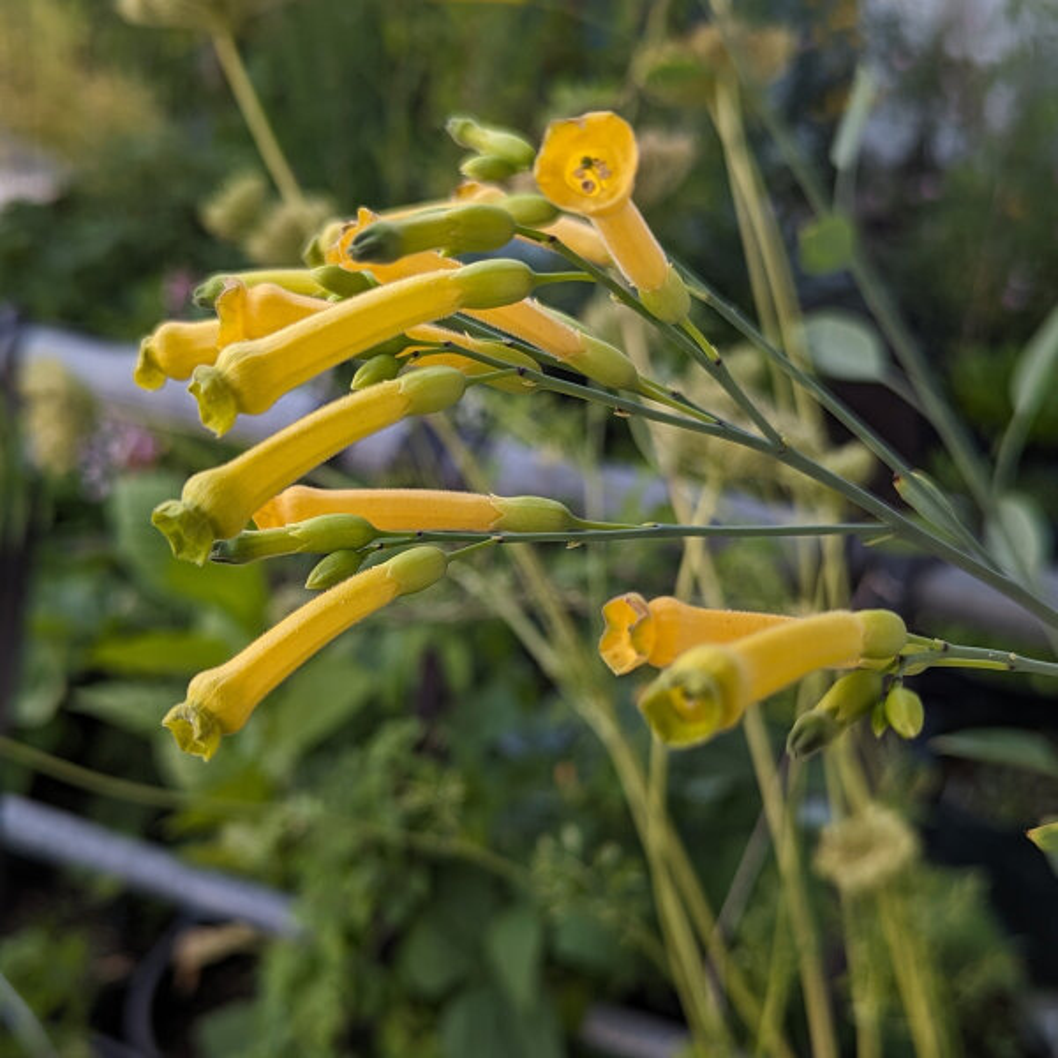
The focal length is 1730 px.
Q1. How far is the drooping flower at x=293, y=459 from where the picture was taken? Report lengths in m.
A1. Estimated at 0.178 m.

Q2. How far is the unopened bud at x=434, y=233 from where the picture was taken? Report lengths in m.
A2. Estimated at 0.179 m.

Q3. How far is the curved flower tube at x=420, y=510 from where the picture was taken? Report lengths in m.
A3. Estimated at 0.200 m.

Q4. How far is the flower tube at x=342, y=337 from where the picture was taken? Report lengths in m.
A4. Estimated at 0.178 m.

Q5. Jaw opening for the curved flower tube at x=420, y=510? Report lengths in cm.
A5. 0.5 cm or so.

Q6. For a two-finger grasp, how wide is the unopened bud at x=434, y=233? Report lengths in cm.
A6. Around 0.4 cm across.

